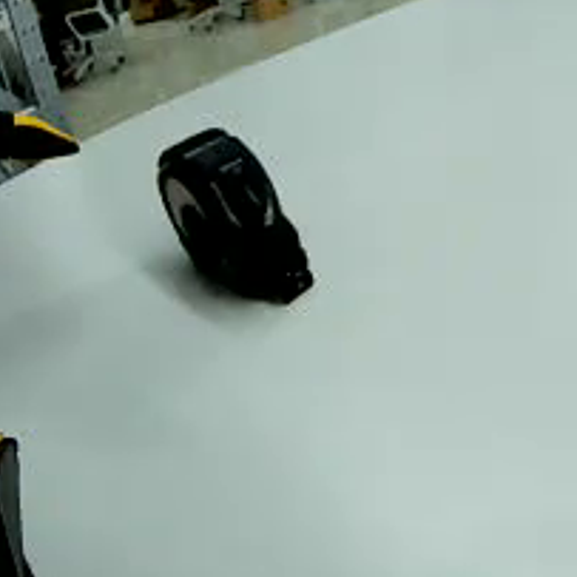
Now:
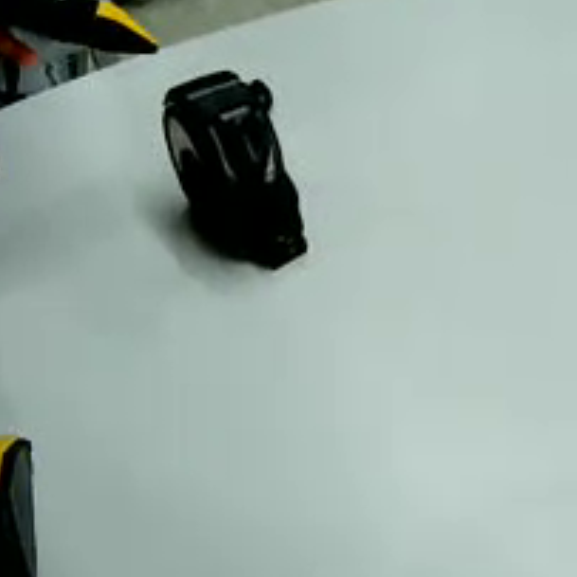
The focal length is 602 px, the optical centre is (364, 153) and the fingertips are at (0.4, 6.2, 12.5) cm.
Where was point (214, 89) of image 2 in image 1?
[207, 146]
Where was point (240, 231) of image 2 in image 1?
[250, 273]
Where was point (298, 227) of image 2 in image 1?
[303, 262]
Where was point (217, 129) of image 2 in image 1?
[217, 181]
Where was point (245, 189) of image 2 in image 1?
[249, 233]
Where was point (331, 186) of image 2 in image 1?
[321, 224]
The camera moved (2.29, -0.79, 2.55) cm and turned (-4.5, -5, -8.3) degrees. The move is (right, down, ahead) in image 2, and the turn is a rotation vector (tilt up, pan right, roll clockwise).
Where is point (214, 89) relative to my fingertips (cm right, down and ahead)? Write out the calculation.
Same point in image 1: (207, 146)
Lens distortion: small
With the camera's turn undone = (207, 146) rotated by (4.5, 5, 8.3) degrees = (267, 81)
Parallax in x = 267 - 214 = 53 px
Pixels from centre = 267 - 364 = -97 px
Depth = (focal length × move right - pixels from centre × move ahead) / parallax = (602 × 2.29 - (-97) × 2.55) / 53 = (1378.58 - (-247.35)) / 53 = 1625.93 / 53 = 30.7 cm
Right of the camera ≈ -7.9 cm
Down from the camera ≈ -3.4 cm
Offset = (right, down, depth) - fingertips = (-7.9, -3.4, 30.7) - (0.4, 6.2, 12.5) = (-8.3, -9.6, 18.2) cm
Between the fingers? no
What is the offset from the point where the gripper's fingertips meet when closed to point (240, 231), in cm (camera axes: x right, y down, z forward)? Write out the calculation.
Same point in image 1: (250, 273)
Lens distortion: small
With the camera's turn undone = (250, 273) rotated by (4.5, 5, 8.3) degrees = (292, 210)
Parallax in x = 292 - 240 = 52 px
Pixels from centre = 292 - 364 = -72 px
Depth = (focal length × move right - pixels from centre × move ahead) / parallax = (602 × 2.29 - (-72) × 2.55) / 52 = (1378.58 - (-183.6)) / 52 = 1562.18 / 52 = 30.0 cm
Right of the camera ≈ -6.3 cm
Down from the camera ≈ 4.0 cm
Offset = (right, down, depth) - fingertips = (-6.3, 4.0, 30.0) - (0.4, 6.2, 12.5) = (-6.7, -2.2, 17.5) cm
Between the fingers? no
